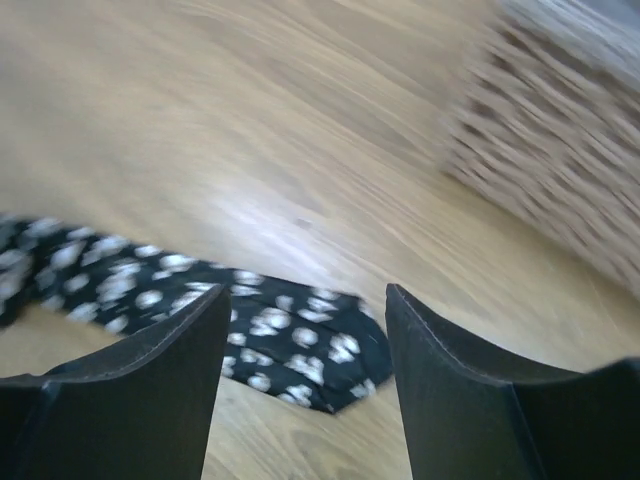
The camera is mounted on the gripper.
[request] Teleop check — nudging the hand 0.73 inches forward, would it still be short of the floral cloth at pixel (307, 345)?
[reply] Yes.
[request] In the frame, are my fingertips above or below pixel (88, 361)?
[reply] Above.
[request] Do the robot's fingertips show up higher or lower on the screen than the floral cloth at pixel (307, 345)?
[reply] Higher.
